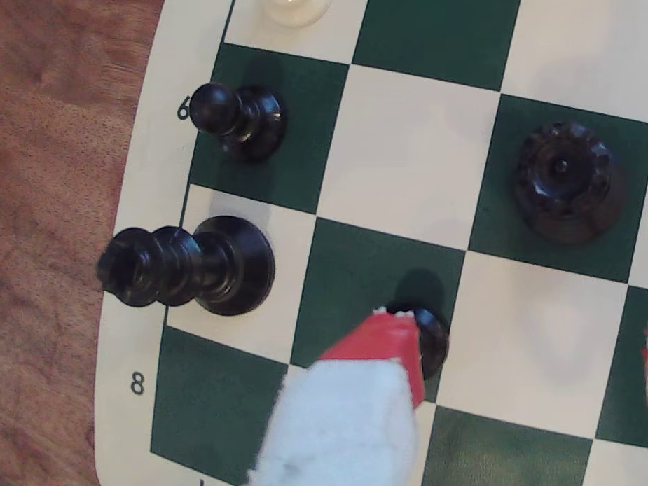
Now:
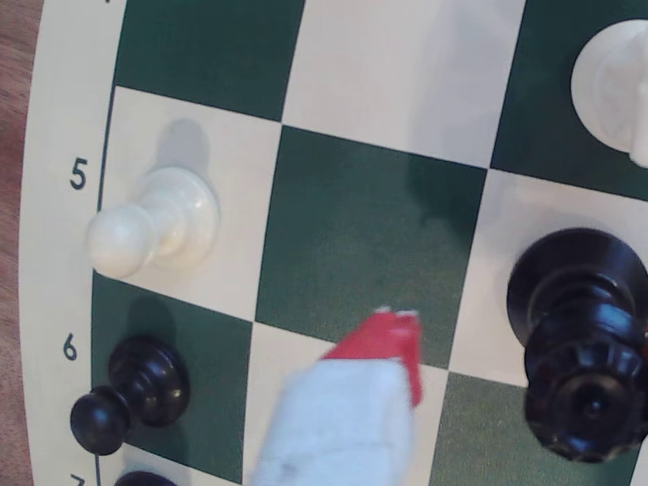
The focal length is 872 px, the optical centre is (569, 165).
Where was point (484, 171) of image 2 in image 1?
out of view
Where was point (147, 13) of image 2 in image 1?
out of view
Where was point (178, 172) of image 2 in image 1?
out of view
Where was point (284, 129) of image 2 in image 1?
out of view
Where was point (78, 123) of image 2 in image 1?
out of view
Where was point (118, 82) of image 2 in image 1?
out of view
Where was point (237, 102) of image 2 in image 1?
out of view
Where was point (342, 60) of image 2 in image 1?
out of view
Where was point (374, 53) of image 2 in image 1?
out of view
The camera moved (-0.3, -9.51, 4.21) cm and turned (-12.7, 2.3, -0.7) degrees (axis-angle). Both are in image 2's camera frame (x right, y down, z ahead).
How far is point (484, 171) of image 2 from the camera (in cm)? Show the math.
Match in image 1: out of view, so can't triangulate
Depth by eye ≈ 14.1 cm
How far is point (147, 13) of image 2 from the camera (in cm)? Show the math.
Match in image 1: out of view, so can't triangulate
Depth by eye ≈ 13.6 cm
